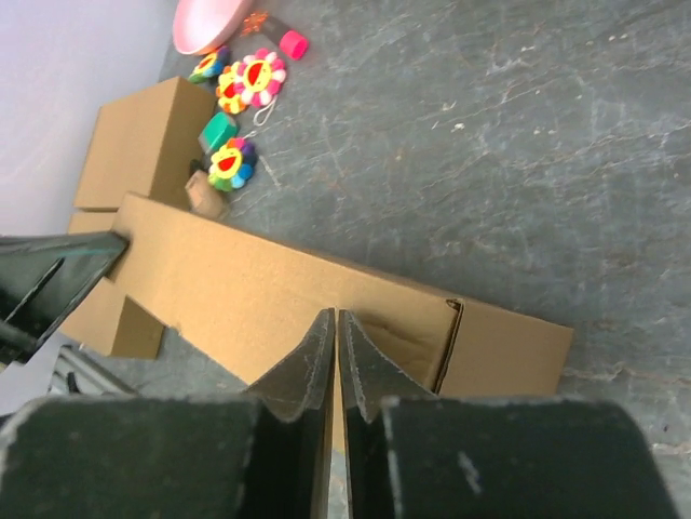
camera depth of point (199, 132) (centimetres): 57.5
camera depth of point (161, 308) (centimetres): 22.8
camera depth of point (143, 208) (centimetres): 27.0
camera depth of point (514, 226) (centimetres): 30.6
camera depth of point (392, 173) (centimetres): 38.4
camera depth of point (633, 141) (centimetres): 27.1
